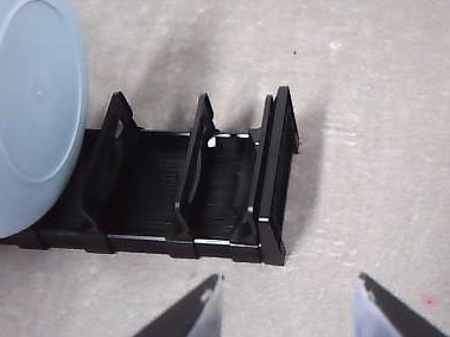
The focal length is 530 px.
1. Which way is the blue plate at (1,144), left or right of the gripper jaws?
left
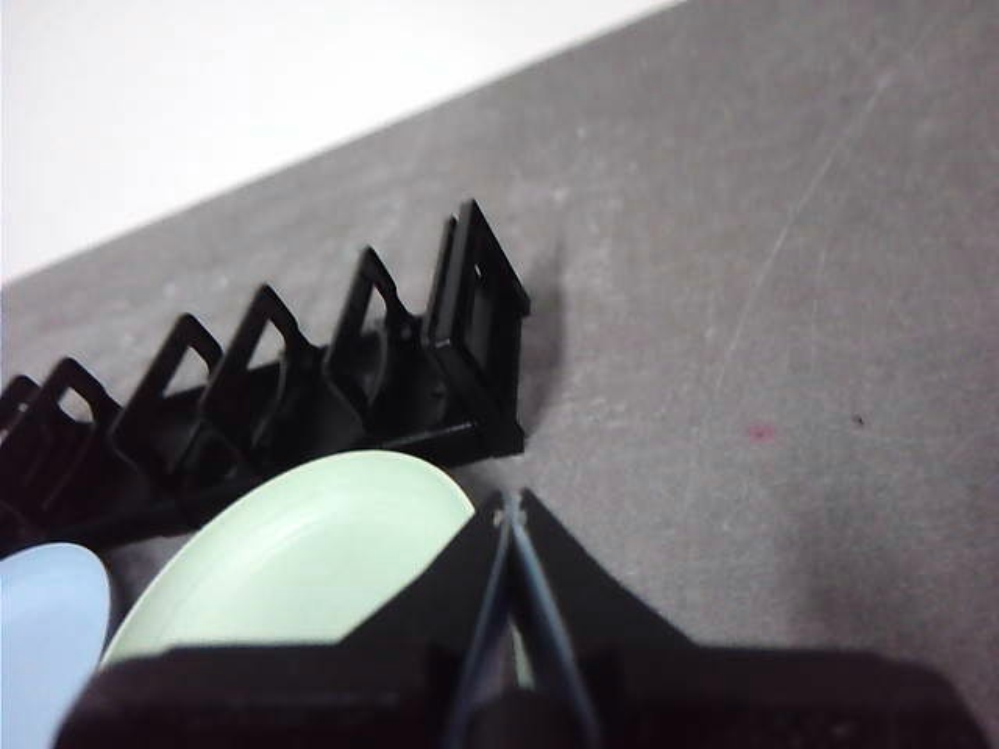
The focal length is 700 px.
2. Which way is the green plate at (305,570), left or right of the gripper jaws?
left
